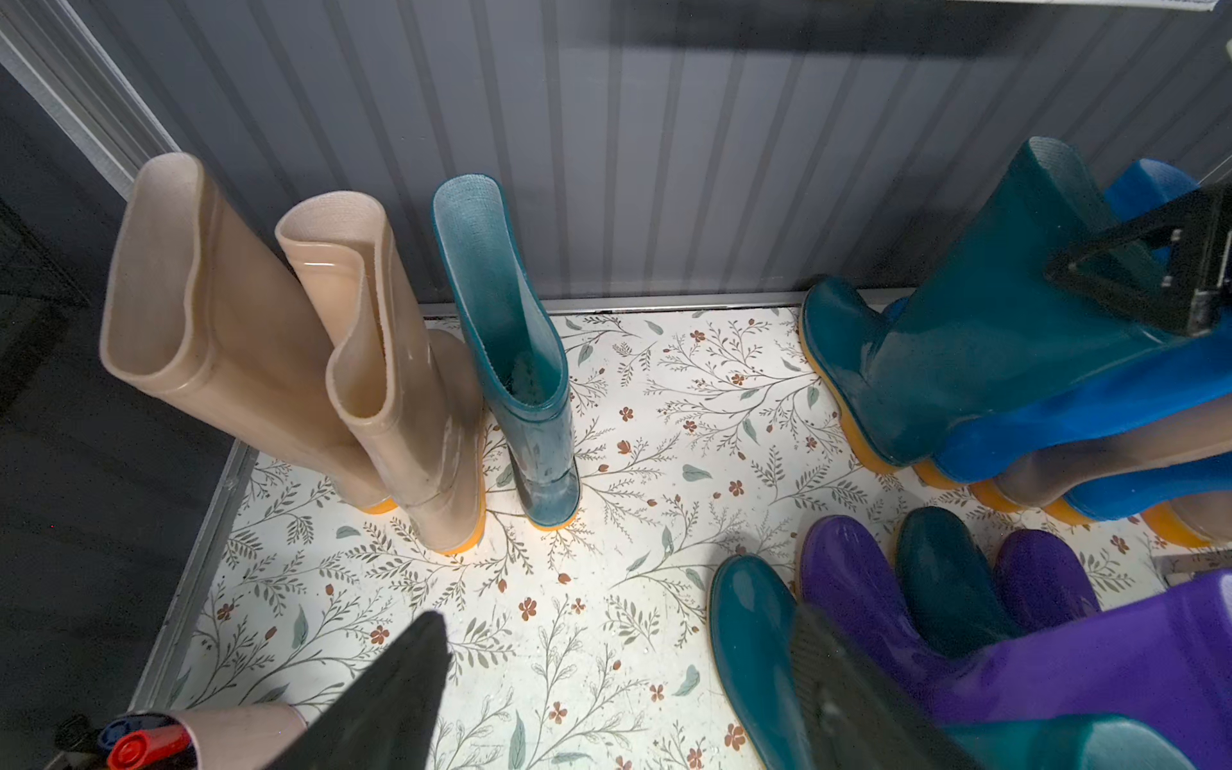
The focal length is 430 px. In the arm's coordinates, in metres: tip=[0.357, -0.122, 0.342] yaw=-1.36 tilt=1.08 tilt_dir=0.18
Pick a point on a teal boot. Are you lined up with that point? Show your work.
Teal boot: at (994, 341)
Where the gripper would land if it went straight down: (595, 685)
Offset right in the picture ≈ 0.298 m
Offset up in the picture ≈ 0.201 m
Picture right, in the arm's axes = (cos(yaw), sin(yaw)) = (cos(-1.36), sin(-1.36)) = (0.209, -0.978)
Picture up, in the arm's axes = (-sin(yaw), cos(yaw)) = (0.978, 0.209)
Move = offset right × picture right + offset up × picture up = 0.298 × (0.209, -0.978) + 0.201 × (0.978, 0.209) = (0.259, -0.249) m
Target = tip + move = (0.357, -0.122) + (0.259, -0.249) = (0.616, -0.371) m
Distance to move = √(0.259² + (-0.249)²) = 0.359 m
Lined up (within 0.02 m)? 0.359 ≥ 0.02, so no
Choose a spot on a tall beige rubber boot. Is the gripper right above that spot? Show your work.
Tall beige rubber boot: at (400, 373)
Where the gripper would land if it went straight down: (595, 685)
Offset right in the picture ≈ -0.099 m
Offset up in the picture ≈ 0.108 m
Picture right, in the arm's axes = (cos(yaw), sin(yaw)) = (cos(-1.36), sin(-1.36)) = (0.209, -0.978)
Picture up, in the arm's axes = (-sin(yaw), cos(yaw)) = (0.978, 0.209)
Move = offset right × picture right + offset up × picture up = -0.099 × (0.209, -0.978) + 0.108 × (0.978, 0.209) = (0.085, 0.119) m
Target = tip + move = (0.357, -0.122) + (0.085, 0.119) = (0.442, -0.003) m
Distance to move = √(0.085² + 0.119²) = 0.146 m
Lined up (within 0.02 m)? 0.146 ≥ 0.02, so no
